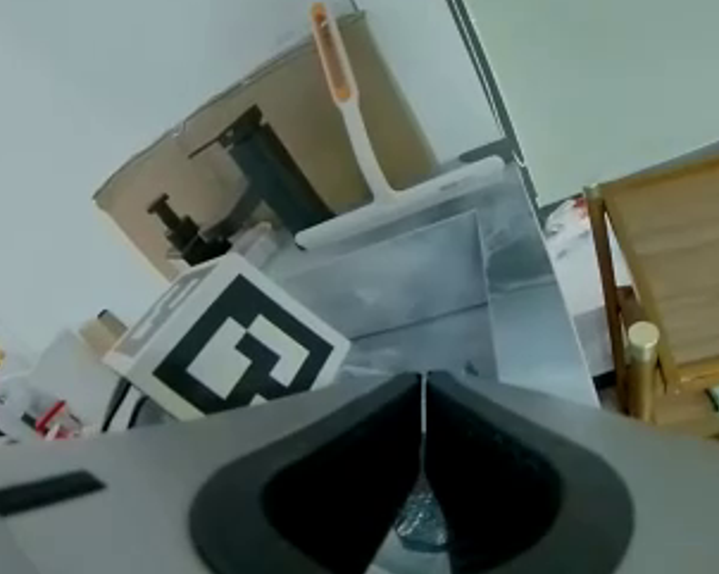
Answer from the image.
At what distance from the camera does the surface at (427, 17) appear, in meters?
Somewhere near 0.309 meters.
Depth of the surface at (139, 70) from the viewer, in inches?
17.2 inches, roughly.
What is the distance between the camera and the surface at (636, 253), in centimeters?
Maybe 31.4 centimeters.
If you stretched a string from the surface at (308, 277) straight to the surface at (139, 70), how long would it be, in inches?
I'd say 15.6 inches.
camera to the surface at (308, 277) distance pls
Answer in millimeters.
That's 415 millimeters.
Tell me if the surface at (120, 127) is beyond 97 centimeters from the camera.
No.
